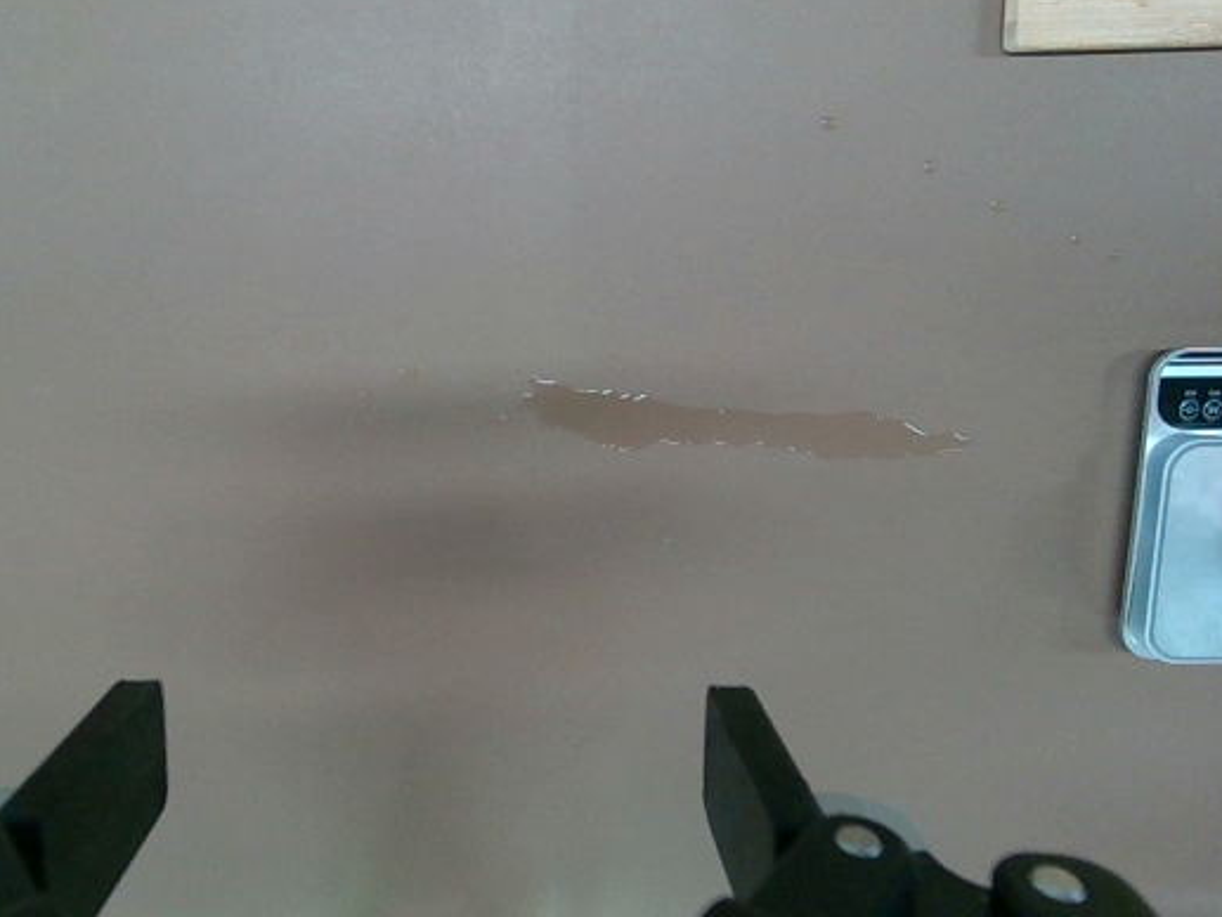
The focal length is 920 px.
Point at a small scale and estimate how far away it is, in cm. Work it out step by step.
Pixel: (1185, 580)
Opposite edges: (1184, 350), (1184, 662)
Span in pixels = 662 - 350 = 312 px
Real span ≈ 19.7 cm
Depth = focal length * real span / span in pixels = 920 * 19.7 / 312 = 58.1 cm
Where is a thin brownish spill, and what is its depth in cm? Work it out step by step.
Pixel: (613, 419)
Opposite edges: (529, 410), (948, 451)
Span in pixels = sqrt((948 - 529)^2 + (451 - 410)^2) = 421 px
Real span ≈ 26.8 cm
Depth = focal length * real span / span in pixels = 920 * 26.8 / 421 = 58.6 cm
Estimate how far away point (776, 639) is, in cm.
60.5
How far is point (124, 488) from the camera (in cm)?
59.1
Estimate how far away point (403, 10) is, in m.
0.535
